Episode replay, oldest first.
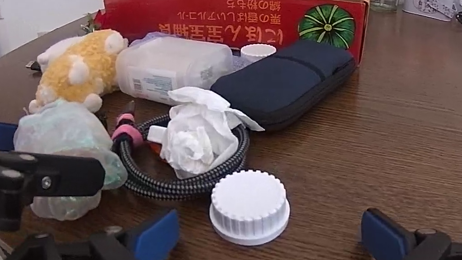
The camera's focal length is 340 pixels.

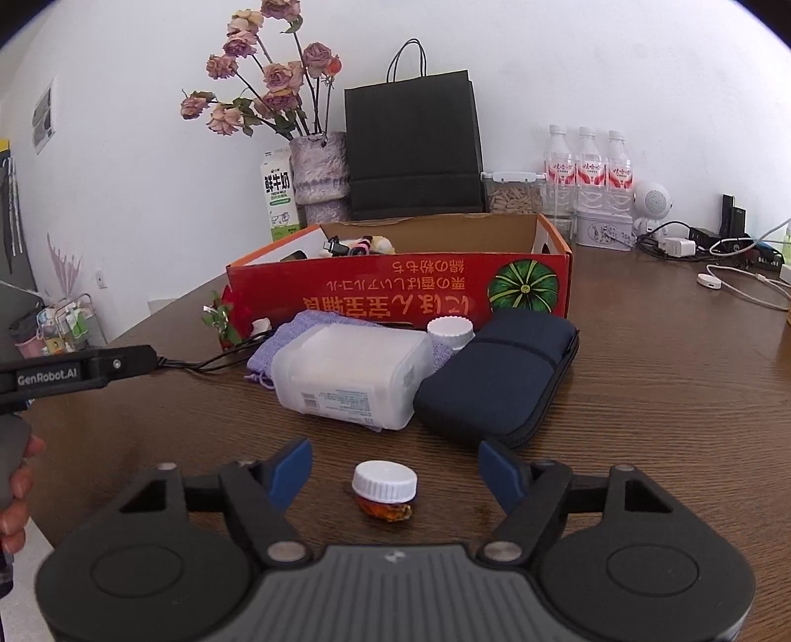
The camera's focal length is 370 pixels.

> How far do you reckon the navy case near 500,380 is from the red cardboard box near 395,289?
144 millimeters
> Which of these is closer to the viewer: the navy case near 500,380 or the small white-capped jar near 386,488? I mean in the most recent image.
the small white-capped jar
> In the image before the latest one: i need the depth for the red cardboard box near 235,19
354 millimeters
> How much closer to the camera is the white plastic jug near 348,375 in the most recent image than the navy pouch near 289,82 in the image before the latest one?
50 millimeters
